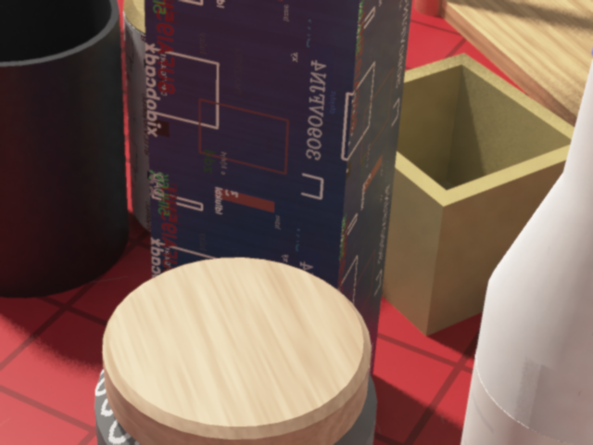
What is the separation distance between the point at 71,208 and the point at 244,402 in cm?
25.9

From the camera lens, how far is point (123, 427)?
1.007 ft

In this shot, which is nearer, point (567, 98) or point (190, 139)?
point (190, 139)

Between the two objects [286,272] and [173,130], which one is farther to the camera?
[173,130]

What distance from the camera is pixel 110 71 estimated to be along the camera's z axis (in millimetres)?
525

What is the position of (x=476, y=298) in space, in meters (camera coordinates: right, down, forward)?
(0.077, 0.033, 0.555)

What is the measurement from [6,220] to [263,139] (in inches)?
6.65

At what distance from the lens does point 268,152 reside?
16.03 inches

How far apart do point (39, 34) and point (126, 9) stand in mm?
54

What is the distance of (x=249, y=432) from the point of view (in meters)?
0.291

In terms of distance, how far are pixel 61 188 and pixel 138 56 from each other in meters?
0.064

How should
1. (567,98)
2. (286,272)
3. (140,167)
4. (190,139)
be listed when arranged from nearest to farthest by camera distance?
(286,272) < (190,139) < (140,167) < (567,98)

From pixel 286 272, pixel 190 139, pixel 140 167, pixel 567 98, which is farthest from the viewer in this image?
pixel 567 98

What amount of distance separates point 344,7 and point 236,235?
9.6 centimetres

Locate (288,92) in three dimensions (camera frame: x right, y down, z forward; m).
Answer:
(-0.002, -0.039, 0.392)

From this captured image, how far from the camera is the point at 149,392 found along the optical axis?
29.9 cm

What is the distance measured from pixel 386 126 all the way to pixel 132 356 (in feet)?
0.529

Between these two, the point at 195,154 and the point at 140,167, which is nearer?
the point at 195,154

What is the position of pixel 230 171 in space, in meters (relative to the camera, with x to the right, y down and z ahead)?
(-0.021, -0.016, 0.417)

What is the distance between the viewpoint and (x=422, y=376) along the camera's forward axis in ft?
1.733

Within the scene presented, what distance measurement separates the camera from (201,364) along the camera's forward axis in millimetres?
307

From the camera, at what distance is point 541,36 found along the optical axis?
743 mm

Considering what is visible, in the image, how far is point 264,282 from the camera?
332 millimetres
